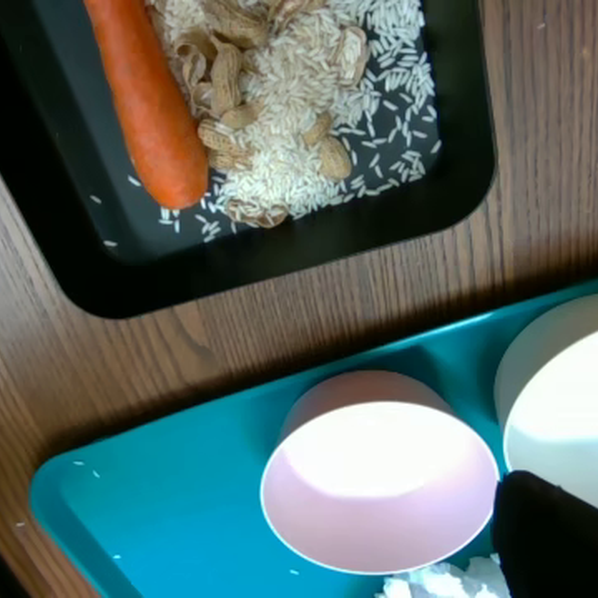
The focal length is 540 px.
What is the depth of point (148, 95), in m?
0.212
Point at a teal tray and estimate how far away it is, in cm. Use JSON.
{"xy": [147, 497], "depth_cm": 34.9}
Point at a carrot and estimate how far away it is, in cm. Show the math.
Location: (158, 125)
Opposite edges: (117, 110), (178, 88)
Span in pixels = √((178 - 117)² + (110 - 88)²) = 65 px
Physical span ≈ 2.6 cm
Distance = focal length · physical span / span in pixels = 540 · 2.6 / 65 = 21.6 cm
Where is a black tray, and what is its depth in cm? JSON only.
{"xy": [14, 47], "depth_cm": 22.7}
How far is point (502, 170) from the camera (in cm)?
24.4
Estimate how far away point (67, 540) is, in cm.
35.5
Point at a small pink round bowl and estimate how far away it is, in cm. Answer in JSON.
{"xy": [379, 480], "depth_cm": 32.4}
